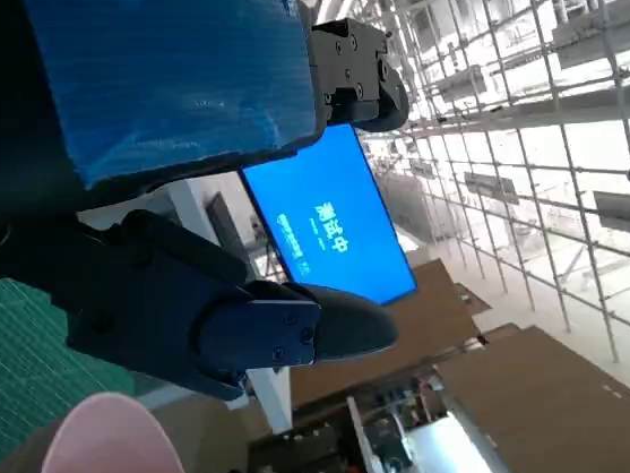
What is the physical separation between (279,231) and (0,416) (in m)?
0.925

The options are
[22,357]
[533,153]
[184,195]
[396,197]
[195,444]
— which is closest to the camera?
[22,357]

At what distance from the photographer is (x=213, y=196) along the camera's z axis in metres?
1.184

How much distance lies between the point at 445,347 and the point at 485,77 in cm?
254.8

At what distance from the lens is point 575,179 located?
342.2cm

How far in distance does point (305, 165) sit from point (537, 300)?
3742 mm

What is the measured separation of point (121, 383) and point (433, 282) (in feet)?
11.802

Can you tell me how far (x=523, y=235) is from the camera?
4.521m

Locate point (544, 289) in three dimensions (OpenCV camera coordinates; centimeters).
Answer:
(220.4, 50.5, 419.1)

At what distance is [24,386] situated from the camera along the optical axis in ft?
1.227

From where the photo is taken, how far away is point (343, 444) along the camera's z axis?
2532 millimetres

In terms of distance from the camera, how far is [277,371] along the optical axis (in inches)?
47.60

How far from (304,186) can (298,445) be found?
6.130ft

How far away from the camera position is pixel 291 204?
1.237 meters

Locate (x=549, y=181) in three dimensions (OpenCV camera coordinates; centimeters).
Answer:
(207.0, -48.5, 384.5)

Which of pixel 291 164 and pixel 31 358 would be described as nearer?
pixel 31 358

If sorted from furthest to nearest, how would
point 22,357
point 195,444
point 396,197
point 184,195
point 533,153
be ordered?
1. point 396,197
2. point 533,153
3. point 195,444
4. point 184,195
5. point 22,357

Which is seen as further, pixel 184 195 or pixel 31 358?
pixel 184 195

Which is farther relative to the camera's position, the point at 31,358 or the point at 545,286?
the point at 545,286

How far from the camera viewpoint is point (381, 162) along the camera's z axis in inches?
244.64

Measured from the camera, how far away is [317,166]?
1.232 m

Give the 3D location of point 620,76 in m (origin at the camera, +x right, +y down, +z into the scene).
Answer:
(1.834, -0.962, 2.582)

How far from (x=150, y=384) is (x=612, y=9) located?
305.4 centimetres
